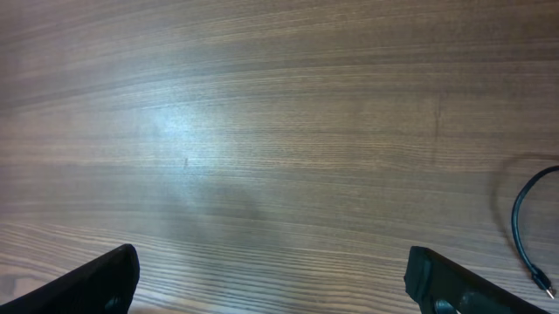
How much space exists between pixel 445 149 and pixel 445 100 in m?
0.065

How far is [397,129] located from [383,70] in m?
0.086

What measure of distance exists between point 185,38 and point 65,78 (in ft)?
0.907

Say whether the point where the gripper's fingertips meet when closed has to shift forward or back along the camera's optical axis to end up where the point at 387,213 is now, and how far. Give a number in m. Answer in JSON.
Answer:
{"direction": "forward", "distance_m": 0.291}

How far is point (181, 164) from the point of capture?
47.7cm

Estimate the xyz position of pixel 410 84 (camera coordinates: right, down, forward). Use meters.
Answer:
(0.183, -0.099, 0.385)

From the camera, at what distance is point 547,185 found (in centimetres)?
33.8

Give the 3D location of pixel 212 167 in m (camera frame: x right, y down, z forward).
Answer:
(-0.104, 0.019, 0.460)

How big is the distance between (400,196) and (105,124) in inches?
20.53

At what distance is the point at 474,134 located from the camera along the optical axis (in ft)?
1.185

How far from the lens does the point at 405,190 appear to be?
38.1 cm

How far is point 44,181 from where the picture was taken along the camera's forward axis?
0.561 meters

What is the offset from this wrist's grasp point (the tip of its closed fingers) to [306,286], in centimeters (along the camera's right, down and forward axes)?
(4.3, 15.5, 31.5)

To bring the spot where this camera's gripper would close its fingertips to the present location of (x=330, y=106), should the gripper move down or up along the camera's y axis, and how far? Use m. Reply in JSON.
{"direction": "up", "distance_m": 0.107}

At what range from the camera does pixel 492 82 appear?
35.9 centimetres

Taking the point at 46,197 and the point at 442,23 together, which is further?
the point at 46,197

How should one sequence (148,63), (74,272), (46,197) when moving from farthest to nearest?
(46,197) > (148,63) > (74,272)

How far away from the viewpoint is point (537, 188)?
34.0 centimetres

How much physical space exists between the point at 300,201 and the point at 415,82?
0.231m

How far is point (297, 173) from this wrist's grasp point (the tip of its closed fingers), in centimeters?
32.9

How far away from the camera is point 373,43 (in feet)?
1.316

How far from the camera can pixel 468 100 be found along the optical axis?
365 mm

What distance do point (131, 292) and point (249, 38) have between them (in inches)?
17.03

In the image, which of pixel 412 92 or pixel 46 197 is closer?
pixel 412 92

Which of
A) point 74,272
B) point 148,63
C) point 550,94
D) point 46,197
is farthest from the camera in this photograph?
point 46,197

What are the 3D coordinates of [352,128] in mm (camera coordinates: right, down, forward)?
(108, -39, 404)

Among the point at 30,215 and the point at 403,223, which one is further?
the point at 30,215
